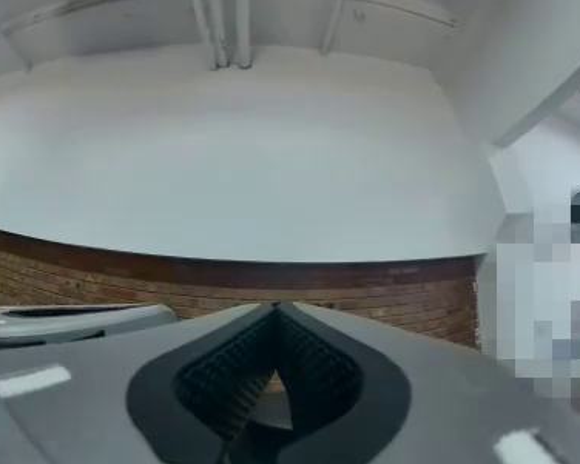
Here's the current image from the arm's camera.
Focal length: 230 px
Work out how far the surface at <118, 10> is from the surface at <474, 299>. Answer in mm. About 3395 millimetres.
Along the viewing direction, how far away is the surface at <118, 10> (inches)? About 40.0 inches.
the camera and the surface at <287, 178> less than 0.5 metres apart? No.
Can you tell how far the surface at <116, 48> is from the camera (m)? About 1.336 metres.
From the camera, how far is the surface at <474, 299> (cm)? About 139.2 centimetres.
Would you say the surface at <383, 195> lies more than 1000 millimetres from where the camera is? Yes.
